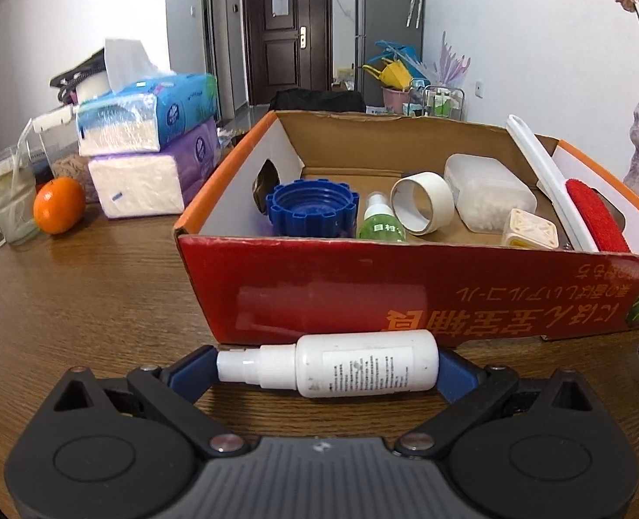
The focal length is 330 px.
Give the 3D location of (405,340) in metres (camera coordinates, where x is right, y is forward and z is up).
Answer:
(0.036, 0.131, -0.034)

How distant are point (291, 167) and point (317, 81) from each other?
434.0 centimetres

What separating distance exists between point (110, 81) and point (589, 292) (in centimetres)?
37.3

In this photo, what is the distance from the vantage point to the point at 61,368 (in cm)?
14.6

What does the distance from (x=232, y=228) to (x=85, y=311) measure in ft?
0.436

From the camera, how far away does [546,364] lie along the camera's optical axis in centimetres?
14.5

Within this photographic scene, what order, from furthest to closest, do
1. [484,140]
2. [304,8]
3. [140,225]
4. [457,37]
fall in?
[304,8] > [457,37] > [484,140] > [140,225]

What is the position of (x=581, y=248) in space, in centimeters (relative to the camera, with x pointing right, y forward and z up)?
(19.4, 18.4, 1.0)

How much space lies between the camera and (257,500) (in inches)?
1.65

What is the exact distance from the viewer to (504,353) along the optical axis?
0.155 m

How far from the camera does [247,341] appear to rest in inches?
6.27

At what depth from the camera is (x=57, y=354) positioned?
6.03 inches

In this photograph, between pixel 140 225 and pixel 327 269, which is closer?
pixel 327 269

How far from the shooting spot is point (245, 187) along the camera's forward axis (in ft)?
0.633

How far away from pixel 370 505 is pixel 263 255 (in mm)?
96

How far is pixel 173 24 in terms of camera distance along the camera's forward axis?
6.137 feet

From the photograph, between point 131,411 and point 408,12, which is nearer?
point 131,411

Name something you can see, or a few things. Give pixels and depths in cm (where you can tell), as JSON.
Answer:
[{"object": "white spray bottle", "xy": [347, 364], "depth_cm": 12.3}, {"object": "red cardboard box", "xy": [412, 299], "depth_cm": 13.4}, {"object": "tape roll", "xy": [421, 201]}, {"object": "green bottle", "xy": [380, 223], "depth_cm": 20.8}, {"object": "blue lid", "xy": [311, 205]}, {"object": "counter", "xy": [86, 290], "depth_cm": 20.2}]
